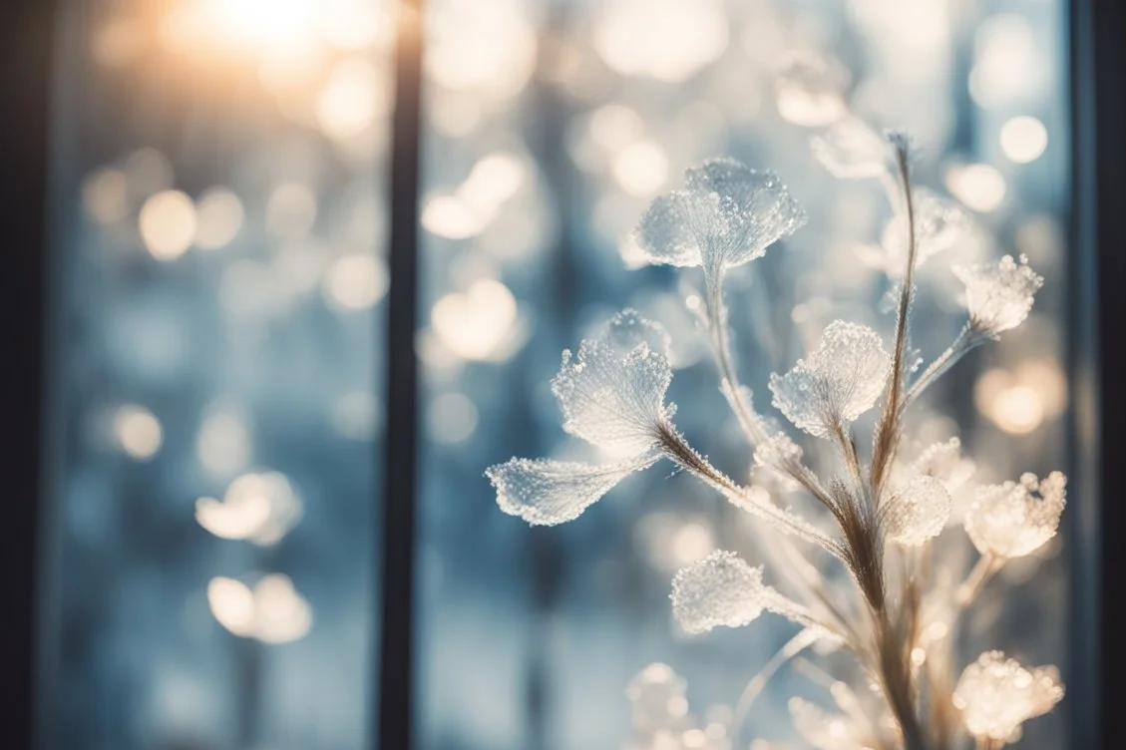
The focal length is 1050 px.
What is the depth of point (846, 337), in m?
0.128
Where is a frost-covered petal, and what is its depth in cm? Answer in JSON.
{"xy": [718, 216], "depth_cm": 13.2}
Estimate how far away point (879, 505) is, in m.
0.129
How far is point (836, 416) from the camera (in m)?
0.128
